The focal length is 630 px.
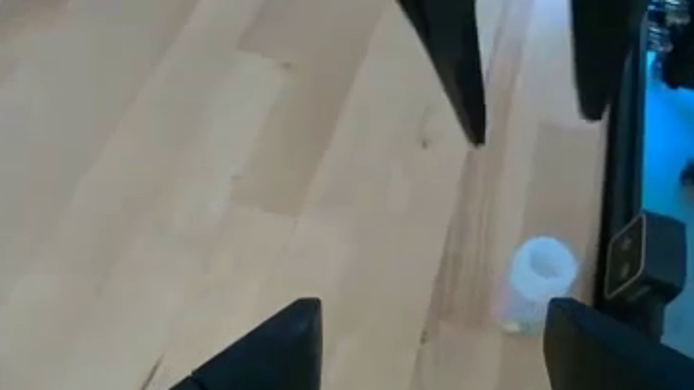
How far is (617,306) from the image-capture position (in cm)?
35.2

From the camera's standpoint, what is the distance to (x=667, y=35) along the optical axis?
2.289 feet

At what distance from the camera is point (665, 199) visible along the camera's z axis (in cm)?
136.5

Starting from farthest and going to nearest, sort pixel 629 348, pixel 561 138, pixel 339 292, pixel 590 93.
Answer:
pixel 561 138 → pixel 339 292 → pixel 590 93 → pixel 629 348

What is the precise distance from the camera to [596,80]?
0.246 m

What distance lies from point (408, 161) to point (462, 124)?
0.193 metres

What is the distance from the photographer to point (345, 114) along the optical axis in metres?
0.454

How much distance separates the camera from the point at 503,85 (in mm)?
479

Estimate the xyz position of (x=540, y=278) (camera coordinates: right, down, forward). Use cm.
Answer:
(10.0, 4.3, 31.6)

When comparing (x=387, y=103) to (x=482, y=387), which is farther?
(x=387, y=103)

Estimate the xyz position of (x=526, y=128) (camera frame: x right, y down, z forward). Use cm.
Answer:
(13.2, -4.9, 45.6)

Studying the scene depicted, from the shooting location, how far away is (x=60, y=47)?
479 millimetres

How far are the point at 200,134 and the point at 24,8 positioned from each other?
0.632ft

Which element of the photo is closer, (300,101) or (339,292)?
(339,292)

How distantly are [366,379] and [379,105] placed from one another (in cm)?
20.6

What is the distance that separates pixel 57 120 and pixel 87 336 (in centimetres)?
16.6

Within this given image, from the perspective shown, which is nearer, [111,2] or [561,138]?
[561,138]

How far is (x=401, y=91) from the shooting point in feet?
1.544

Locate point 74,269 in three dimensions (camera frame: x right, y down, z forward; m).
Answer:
(-0.161, 0.044, 0.375)

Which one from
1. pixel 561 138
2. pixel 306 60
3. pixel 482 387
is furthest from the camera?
pixel 306 60

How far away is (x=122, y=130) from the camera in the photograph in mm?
437

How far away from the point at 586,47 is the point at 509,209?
0.182 m

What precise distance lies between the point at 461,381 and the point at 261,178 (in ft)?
0.599
